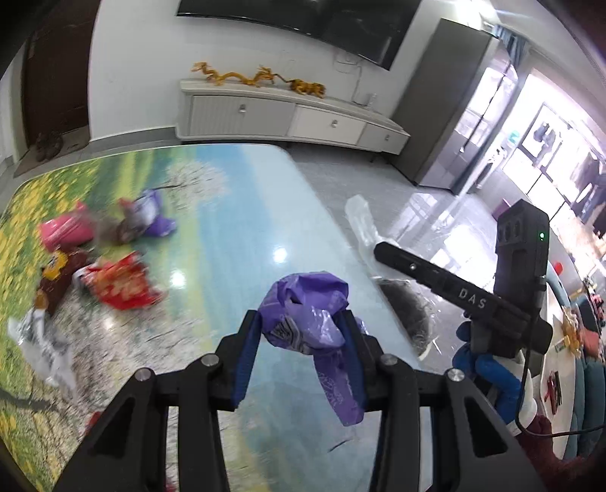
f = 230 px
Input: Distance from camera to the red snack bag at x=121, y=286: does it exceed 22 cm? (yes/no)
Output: No
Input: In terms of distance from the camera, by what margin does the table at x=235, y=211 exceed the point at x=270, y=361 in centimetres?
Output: Something like 10.1 cm.
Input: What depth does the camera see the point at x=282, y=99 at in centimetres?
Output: It's 107.0 cm away.
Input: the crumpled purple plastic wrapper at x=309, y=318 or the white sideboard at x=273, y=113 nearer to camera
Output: The crumpled purple plastic wrapper is closer to the camera.
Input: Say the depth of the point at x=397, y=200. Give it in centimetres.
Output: Somewhere near 155.0 cm.
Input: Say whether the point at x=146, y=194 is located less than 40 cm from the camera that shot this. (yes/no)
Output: Yes
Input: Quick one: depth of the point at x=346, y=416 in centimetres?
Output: It's roughly 10.6 cm from the lens.
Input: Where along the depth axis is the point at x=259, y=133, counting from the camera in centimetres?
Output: I'd estimate 119.6 cm.
